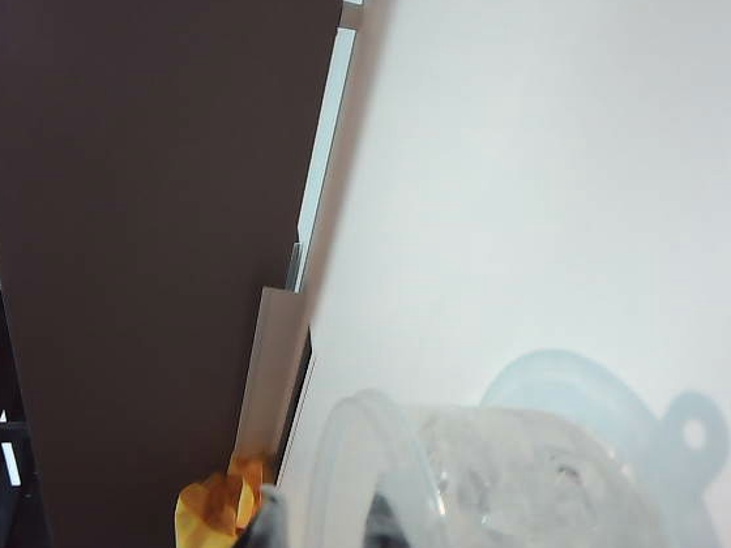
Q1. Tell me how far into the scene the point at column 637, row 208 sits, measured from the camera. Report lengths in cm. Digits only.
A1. 18.1

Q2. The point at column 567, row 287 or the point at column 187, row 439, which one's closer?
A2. point at column 567, row 287

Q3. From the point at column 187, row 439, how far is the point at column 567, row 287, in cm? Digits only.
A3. 83.7

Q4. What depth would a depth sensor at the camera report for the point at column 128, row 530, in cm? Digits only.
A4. 107.7

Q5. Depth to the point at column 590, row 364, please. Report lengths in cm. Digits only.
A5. 19.7

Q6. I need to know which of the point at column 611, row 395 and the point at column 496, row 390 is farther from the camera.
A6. point at column 496, row 390

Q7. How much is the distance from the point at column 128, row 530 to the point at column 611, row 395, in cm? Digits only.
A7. 110.3

